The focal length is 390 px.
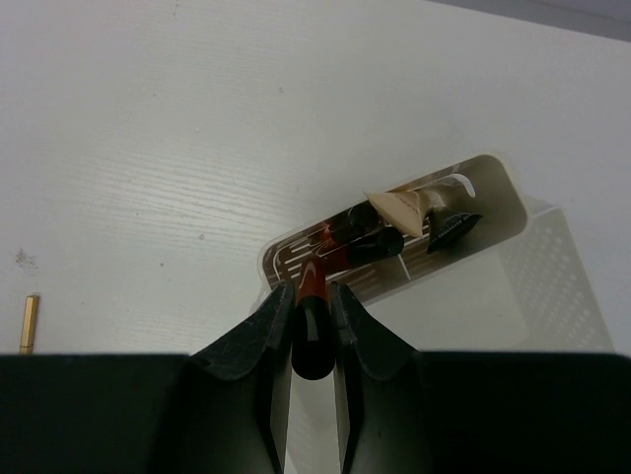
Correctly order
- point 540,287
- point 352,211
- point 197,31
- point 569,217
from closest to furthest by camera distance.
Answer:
point 352,211 → point 540,287 → point 197,31 → point 569,217

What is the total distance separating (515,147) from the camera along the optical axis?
0.31 metres

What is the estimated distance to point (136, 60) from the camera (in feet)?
0.97

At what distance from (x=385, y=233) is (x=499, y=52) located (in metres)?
0.23

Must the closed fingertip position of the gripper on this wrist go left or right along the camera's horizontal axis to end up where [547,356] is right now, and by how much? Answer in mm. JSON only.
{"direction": "right", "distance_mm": 20}

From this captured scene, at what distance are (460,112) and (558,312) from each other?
0.17m

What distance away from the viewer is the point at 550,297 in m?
0.26

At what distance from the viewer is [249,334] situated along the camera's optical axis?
0.300 feet

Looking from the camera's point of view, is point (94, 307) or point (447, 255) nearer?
point (447, 255)

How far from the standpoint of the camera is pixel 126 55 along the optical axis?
0.967ft

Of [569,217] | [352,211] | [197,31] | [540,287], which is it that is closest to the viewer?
[352,211]

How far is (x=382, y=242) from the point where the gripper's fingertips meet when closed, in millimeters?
42

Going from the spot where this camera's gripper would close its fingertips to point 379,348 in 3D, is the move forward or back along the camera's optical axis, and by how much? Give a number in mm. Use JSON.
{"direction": "back", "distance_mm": 67}

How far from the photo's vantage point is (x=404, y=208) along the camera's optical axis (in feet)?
0.54

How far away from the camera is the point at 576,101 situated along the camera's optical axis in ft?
1.02

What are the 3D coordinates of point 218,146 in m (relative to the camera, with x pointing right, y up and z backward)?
(-0.073, 0.069, -0.302)

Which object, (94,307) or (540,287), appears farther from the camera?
(94,307)

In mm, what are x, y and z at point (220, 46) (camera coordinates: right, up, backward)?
(-71, 145, -297)

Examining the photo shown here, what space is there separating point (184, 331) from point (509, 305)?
264mm

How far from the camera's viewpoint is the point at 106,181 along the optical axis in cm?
30.0

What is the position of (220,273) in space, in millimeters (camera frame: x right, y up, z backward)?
(-73, -30, -308)

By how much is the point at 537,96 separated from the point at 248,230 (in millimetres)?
255

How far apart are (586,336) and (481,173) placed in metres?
0.14

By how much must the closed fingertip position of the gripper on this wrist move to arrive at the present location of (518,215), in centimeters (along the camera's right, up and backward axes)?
(9.6, 3.0, -3.2)

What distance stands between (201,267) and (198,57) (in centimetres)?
16.2

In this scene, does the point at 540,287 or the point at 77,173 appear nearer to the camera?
the point at 540,287

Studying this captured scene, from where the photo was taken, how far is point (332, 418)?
31.7cm
